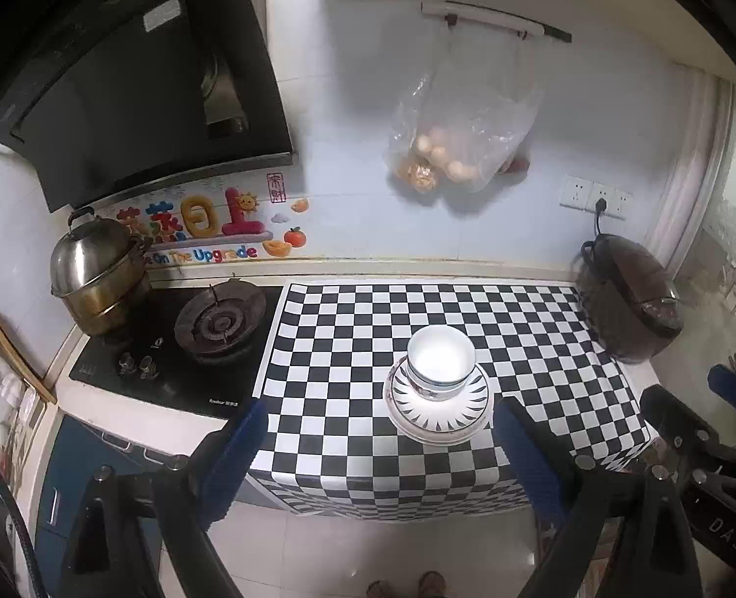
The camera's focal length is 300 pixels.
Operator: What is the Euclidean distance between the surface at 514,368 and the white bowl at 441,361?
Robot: approximately 23.3 cm
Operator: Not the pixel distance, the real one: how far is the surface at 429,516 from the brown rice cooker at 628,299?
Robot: approximately 70.6 cm
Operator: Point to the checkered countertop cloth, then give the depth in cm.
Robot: 426,304, 74.1 cm
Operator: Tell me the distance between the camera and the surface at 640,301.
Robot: approximately 46.0 cm
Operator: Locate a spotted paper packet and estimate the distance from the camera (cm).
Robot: not visible
